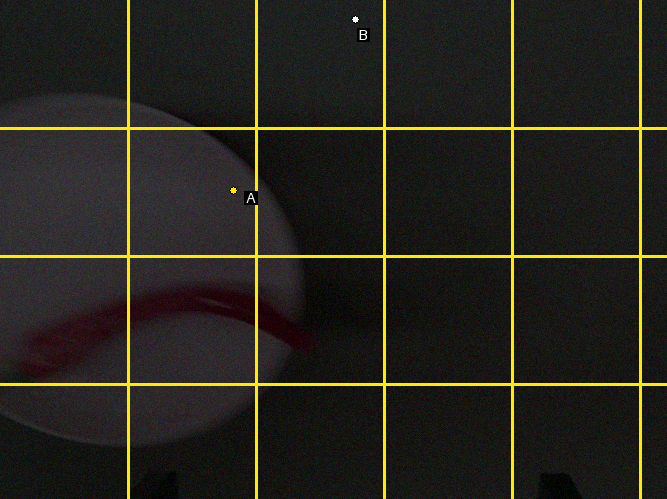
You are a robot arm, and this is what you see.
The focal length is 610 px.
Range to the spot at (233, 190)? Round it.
about 34 centimeters
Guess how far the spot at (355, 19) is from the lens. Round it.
about 32 centimeters
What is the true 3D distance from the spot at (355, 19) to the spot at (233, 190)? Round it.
about 11 centimeters
